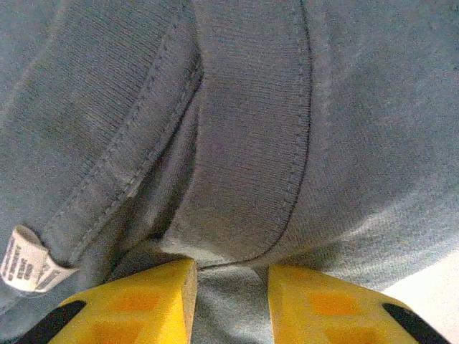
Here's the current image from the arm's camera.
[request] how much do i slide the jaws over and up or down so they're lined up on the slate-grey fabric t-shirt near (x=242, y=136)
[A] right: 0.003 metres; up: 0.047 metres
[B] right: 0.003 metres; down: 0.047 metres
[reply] [A] right: 0.003 metres; up: 0.047 metres
